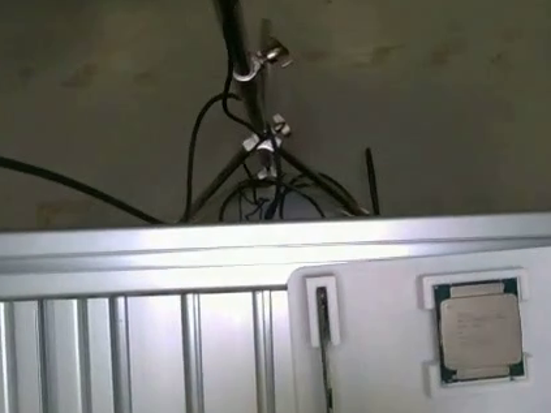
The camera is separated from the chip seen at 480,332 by 10.0 inches.
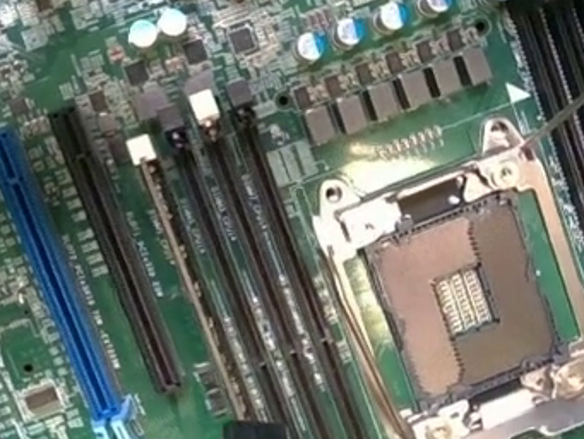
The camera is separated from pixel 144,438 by 8.4 inches.
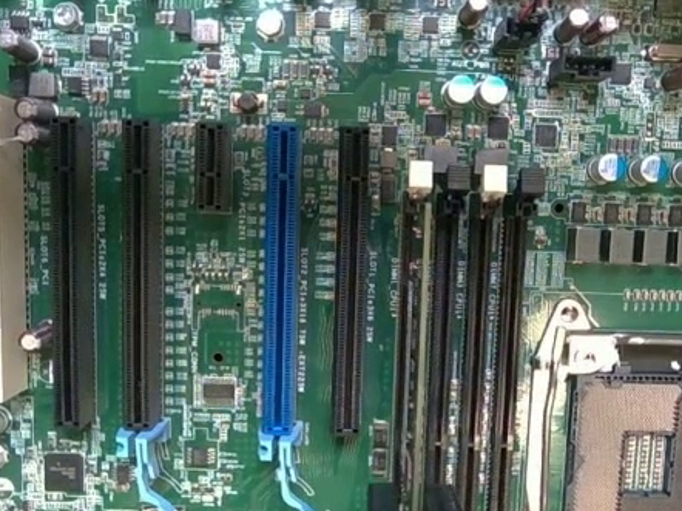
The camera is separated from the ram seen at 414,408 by 7.4 inches.
